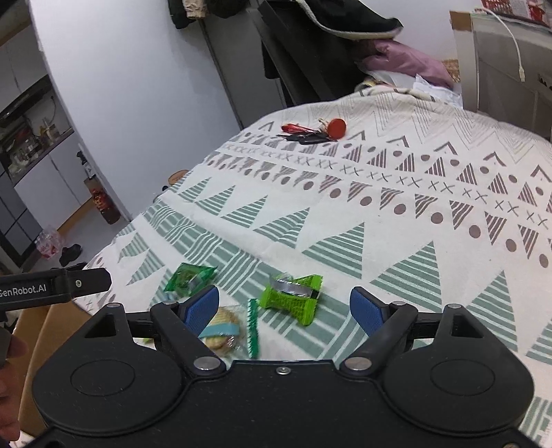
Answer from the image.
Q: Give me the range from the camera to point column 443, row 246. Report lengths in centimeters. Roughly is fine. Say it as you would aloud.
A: Twenty-two centimetres
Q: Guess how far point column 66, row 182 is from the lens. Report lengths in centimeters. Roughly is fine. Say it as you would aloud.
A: One hundred seventy-seven centimetres
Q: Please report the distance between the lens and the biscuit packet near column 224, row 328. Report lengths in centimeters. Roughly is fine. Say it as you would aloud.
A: Twenty-two centimetres
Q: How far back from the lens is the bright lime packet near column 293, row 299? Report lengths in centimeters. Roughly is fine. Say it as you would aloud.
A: Twenty-two centimetres
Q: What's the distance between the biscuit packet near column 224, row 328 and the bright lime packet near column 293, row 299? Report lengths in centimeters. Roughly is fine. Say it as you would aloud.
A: Seven centimetres
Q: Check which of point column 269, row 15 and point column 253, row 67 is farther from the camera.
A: Point column 253, row 67
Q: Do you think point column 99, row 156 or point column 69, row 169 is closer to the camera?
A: Point column 99, row 156
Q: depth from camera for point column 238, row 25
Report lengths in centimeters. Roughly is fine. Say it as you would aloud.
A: One hundred six centimetres
